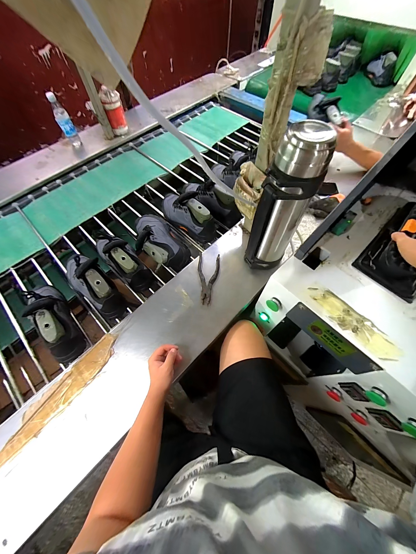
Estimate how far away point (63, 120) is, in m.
0.979
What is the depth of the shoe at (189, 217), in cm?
78.2
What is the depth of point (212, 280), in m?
0.670
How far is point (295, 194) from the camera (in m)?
0.491
